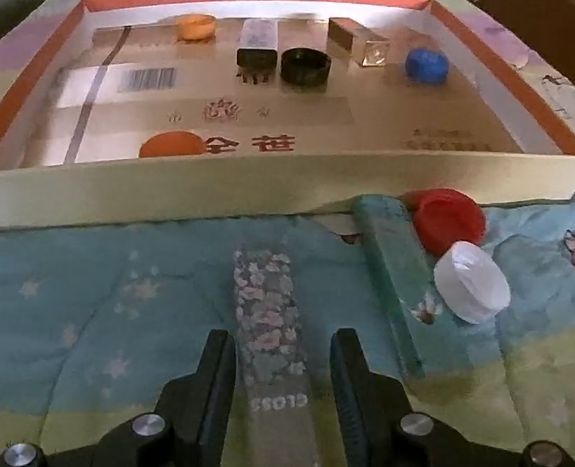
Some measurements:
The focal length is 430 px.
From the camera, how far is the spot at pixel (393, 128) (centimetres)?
22.7 centimetres
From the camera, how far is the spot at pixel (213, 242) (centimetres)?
16.7 centimetres
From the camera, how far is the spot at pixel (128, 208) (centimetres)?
16.5 centimetres
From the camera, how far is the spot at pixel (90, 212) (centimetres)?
16.3 centimetres
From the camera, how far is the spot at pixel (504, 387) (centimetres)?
13.1 centimetres
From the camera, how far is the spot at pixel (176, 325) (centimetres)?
14.3 centimetres
